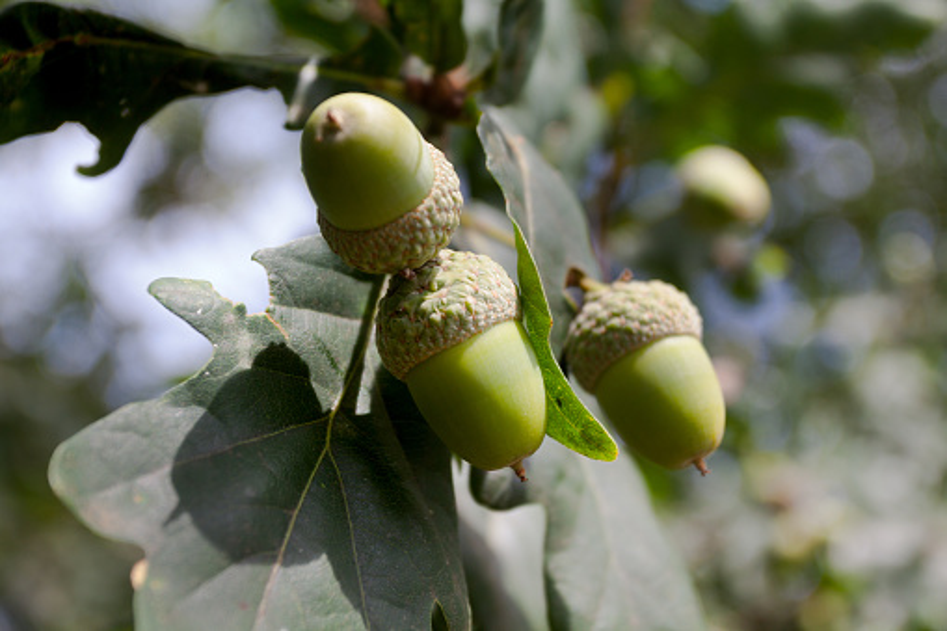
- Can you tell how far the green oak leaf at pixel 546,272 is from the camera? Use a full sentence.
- The green oak leaf at pixel 546,272 appears at a camera distance of 5.8in.
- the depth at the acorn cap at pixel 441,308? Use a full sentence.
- The camera depth at the acorn cap at pixel 441,308 is 5.0in.
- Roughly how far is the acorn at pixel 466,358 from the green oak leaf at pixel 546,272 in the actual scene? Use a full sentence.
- Taking depth into account, the acorn at pixel 466,358 and the green oak leaf at pixel 546,272 are 1.0in apart.
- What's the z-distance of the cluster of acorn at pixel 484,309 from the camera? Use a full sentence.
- The camera is separated from the cluster of acorn at pixel 484,309 by 5.1in.
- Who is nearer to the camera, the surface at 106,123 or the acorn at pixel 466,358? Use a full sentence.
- In the depth comparison of the surface at 106,123 and the acorn at pixel 466,358, the closer one is the acorn at pixel 466,358.
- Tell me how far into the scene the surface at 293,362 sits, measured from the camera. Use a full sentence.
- The z-distance from the camera to the surface at 293,362 is 5.2in.
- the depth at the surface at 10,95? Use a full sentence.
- The camera's distance to the surface at 10,95 comes out to 5.9in.
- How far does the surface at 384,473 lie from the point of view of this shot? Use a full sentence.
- The depth of the surface at 384,473 is 5.2in.
